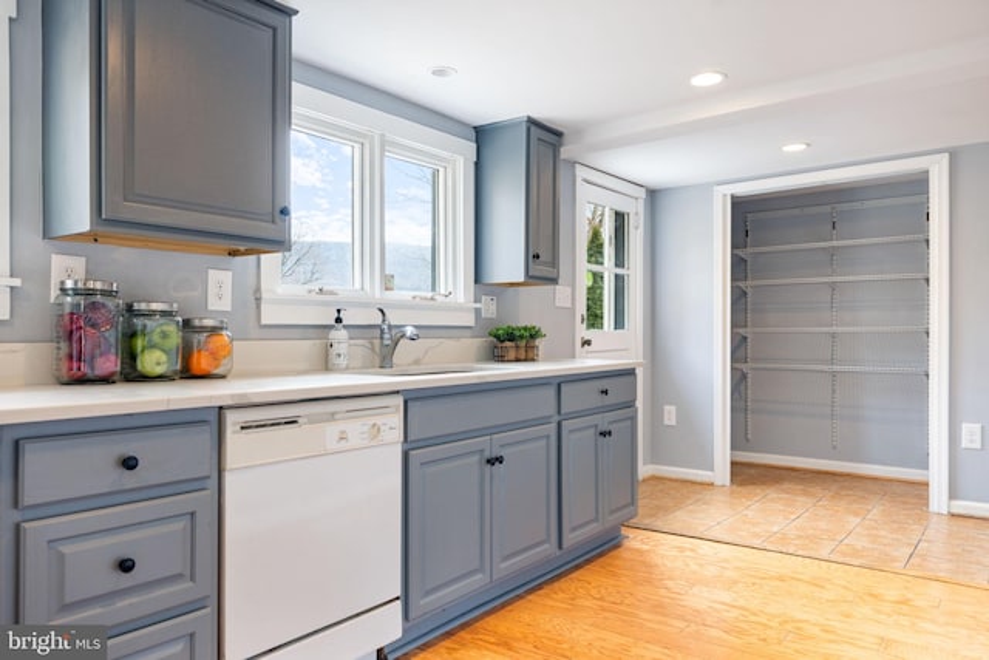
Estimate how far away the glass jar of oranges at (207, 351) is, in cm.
221.7
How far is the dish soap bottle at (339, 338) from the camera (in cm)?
270.3
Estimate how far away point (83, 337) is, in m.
1.94
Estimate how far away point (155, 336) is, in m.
2.07
